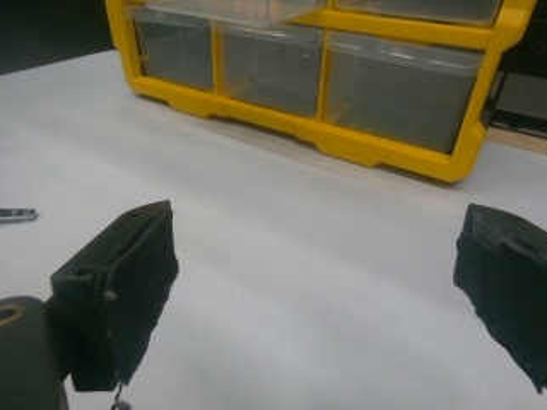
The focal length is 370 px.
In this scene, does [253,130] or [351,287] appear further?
[253,130]

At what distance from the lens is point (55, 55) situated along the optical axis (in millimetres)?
575

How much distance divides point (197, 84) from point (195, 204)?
18.5cm

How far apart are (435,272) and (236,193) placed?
0.152 meters

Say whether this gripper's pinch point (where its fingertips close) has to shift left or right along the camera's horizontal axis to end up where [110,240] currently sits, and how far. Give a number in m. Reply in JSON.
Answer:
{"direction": "left", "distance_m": 0.044}

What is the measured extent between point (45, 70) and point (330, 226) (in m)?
0.511

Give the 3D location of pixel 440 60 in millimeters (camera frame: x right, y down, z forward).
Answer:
(117, -102, 258)

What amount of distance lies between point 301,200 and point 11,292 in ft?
0.629

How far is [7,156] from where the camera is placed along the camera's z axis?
0.333 m

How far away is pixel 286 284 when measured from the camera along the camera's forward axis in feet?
0.707

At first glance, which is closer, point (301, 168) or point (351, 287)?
point (351, 287)

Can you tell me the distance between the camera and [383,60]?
27.5 centimetres

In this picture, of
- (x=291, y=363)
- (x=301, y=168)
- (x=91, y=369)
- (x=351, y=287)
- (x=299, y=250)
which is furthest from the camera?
(x=301, y=168)

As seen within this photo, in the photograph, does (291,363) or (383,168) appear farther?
(383,168)

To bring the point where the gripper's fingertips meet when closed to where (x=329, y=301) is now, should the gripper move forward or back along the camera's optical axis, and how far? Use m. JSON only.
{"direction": "forward", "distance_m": 0.094}

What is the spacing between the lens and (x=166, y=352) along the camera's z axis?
0.588 ft

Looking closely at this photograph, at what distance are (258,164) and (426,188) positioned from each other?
0.466 feet

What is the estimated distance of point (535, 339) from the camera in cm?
7.0

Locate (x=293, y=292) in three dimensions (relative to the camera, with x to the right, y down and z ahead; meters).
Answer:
(0.011, 0.050, 0.210)

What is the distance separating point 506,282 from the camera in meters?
0.077

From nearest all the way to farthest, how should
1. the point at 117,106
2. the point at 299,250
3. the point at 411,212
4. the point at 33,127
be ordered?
the point at 299,250 → the point at 411,212 → the point at 33,127 → the point at 117,106

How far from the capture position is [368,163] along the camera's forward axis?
0.324m

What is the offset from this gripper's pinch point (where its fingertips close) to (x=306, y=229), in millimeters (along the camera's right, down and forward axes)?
(13, 11, 144)

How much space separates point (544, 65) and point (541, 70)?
0.057 feet

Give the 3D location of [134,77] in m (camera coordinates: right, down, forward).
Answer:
(-0.165, -0.151, 0.442)

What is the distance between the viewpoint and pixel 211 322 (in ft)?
0.636

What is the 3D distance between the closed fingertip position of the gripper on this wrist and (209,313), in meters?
0.110
